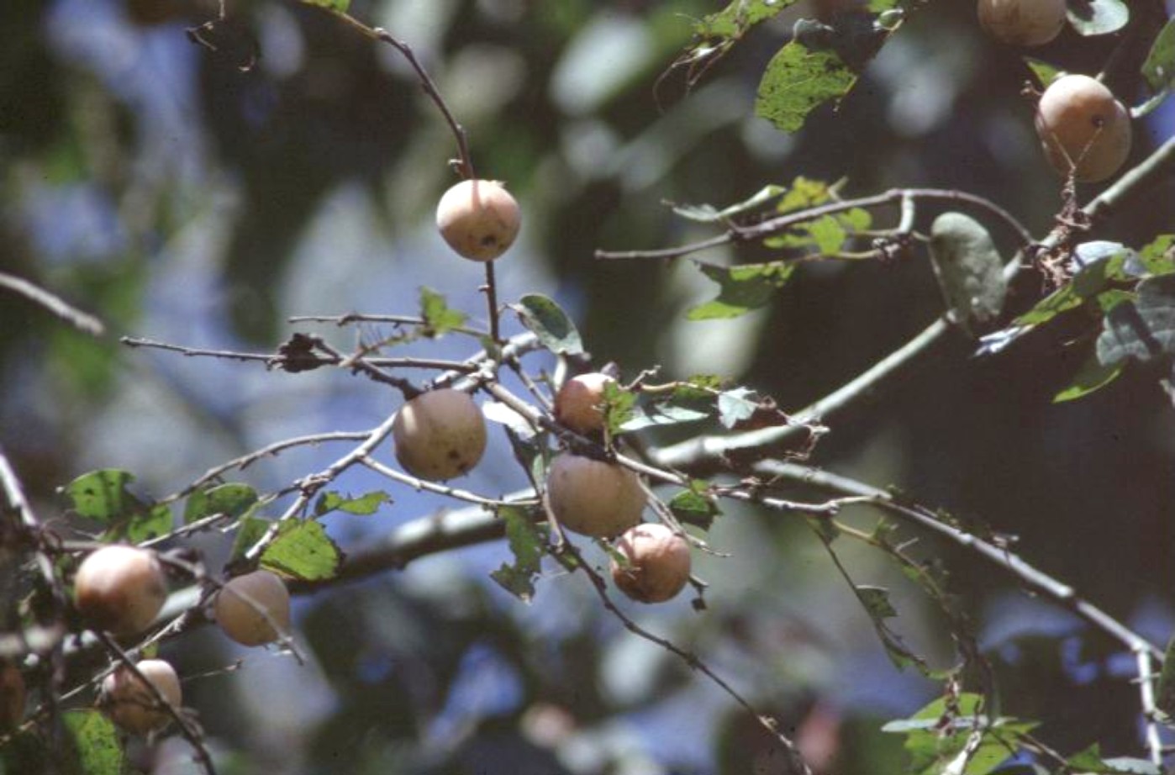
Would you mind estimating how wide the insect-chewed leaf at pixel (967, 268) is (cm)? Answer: 2.6 centimetres
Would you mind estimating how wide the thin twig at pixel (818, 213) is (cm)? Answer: 0.4 centimetres
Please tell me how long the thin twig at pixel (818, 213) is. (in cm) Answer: 17.3 centimetres
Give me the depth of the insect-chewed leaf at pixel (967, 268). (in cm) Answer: 93.2 centimetres
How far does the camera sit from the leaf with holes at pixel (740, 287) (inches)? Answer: 41.9 inches
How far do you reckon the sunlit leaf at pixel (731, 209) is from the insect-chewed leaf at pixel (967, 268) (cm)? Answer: 12.6 centimetres
